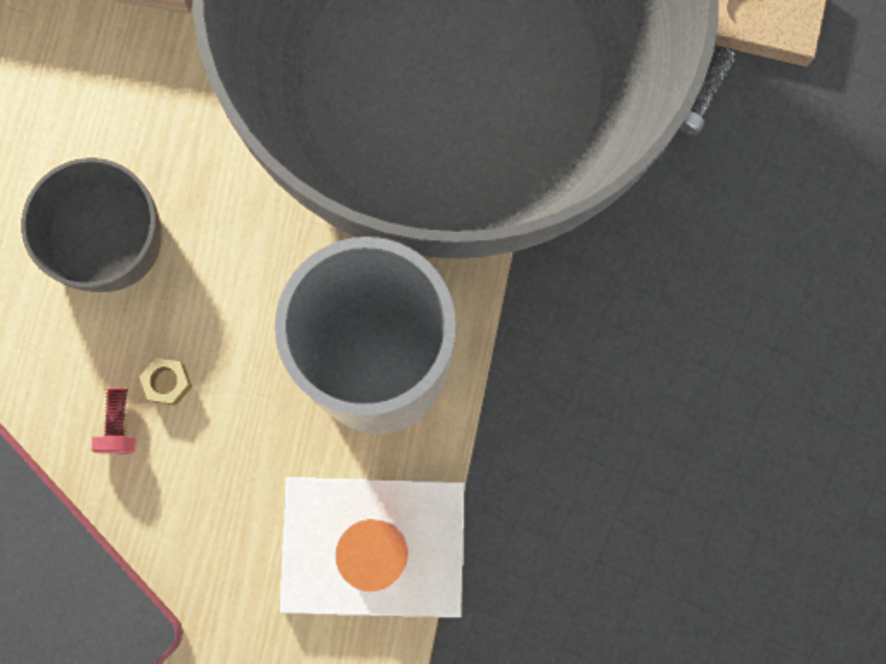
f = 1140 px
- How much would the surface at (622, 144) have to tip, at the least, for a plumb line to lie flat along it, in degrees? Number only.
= 26
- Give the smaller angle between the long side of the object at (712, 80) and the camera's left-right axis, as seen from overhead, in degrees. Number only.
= 60
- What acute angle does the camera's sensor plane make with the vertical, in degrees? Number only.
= 80
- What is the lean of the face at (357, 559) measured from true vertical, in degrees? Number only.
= 90
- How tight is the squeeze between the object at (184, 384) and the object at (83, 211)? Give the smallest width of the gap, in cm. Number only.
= 3.6
